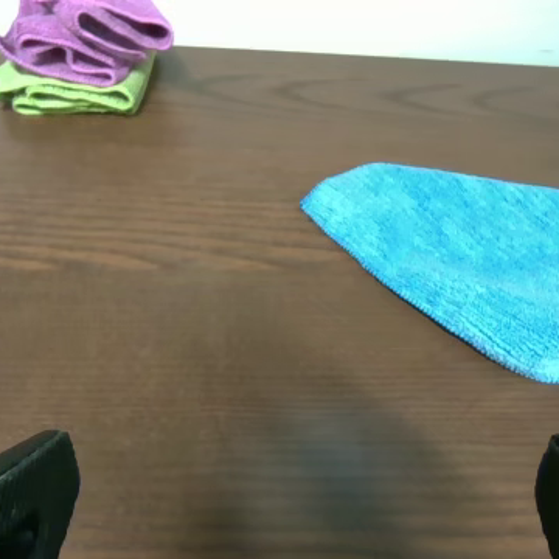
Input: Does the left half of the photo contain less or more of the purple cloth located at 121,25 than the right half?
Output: More
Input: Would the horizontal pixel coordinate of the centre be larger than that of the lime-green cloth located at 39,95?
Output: Yes
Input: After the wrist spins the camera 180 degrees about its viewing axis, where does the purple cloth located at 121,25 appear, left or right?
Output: Right
